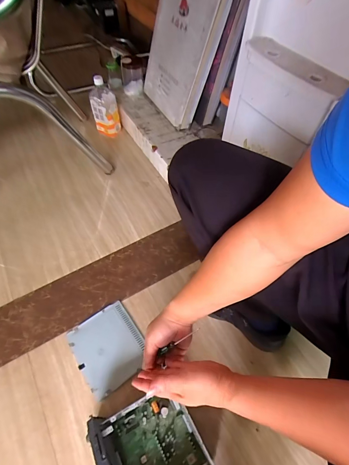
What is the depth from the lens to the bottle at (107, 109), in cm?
102.8
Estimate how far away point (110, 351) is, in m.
0.653
